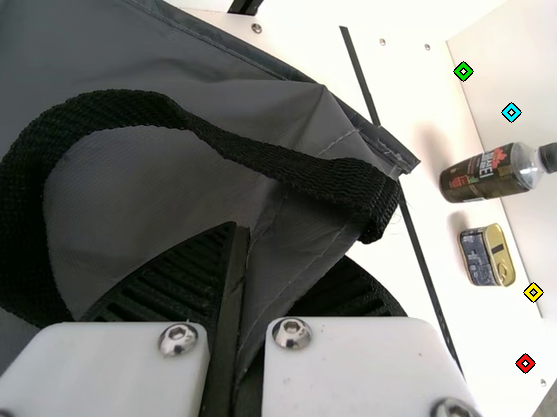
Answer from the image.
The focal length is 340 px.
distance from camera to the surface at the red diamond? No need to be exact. 58 cm
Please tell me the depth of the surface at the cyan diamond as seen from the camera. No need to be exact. 63 cm
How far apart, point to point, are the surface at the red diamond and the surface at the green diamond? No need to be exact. 56 cm
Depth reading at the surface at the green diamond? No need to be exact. 68 cm
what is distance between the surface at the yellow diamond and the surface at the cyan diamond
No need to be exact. 35 cm
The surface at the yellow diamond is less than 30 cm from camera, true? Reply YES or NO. NO
